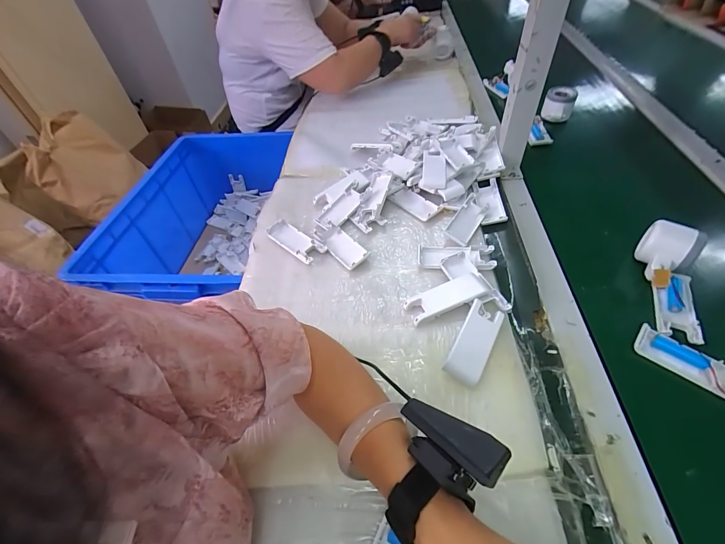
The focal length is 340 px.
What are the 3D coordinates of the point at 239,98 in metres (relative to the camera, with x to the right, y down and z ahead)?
(-0.386, -0.546, 1.068)

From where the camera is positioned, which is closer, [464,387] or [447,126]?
[464,387]

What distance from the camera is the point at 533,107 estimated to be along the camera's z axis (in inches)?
21.37

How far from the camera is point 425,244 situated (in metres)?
0.504

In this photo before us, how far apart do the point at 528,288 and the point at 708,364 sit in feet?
0.625

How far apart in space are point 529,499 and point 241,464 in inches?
10.42

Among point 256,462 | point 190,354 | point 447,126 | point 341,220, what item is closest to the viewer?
point 190,354

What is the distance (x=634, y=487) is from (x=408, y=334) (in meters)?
0.246

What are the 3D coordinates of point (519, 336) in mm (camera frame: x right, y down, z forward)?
(190, 78, 407)

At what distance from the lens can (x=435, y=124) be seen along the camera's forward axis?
726 millimetres

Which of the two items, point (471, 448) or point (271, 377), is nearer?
point (471, 448)

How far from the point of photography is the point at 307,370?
0.281 metres

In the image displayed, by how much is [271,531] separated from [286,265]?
1.055 ft

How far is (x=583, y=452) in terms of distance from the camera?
321 mm

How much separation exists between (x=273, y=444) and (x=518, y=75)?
606 mm

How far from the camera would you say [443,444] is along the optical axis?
221mm

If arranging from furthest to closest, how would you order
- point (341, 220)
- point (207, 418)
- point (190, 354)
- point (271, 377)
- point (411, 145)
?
point (411, 145) → point (341, 220) → point (271, 377) → point (207, 418) → point (190, 354)

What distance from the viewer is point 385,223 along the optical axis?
0.544m

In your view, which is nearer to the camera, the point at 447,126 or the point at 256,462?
the point at 256,462

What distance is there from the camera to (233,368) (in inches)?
9.53

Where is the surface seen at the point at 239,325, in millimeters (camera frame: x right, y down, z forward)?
(-97, 43, 267)

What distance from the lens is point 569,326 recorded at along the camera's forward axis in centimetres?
41.4

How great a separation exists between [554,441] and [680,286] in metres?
0.276
